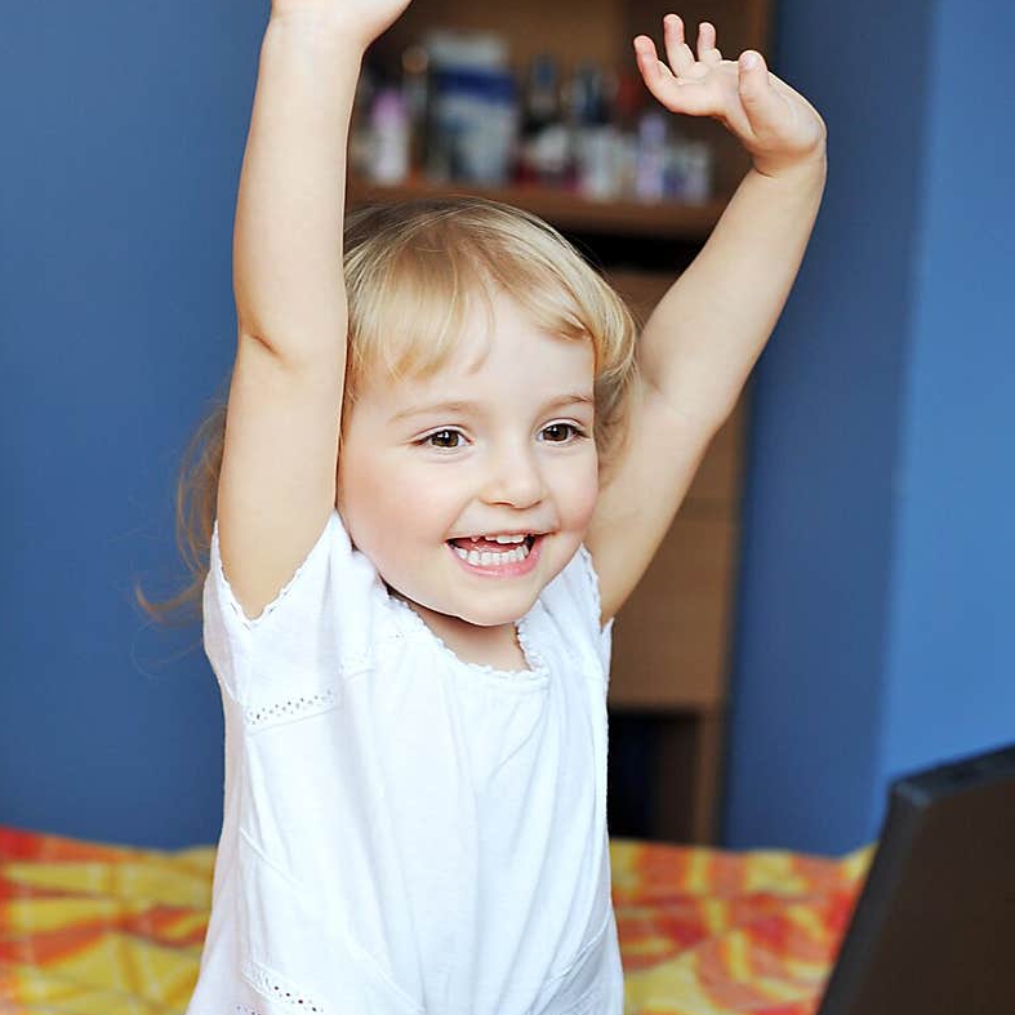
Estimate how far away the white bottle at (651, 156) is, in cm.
242.4
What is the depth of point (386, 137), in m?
2.34
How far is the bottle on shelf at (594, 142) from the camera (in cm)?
244.5
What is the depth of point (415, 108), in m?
2.44
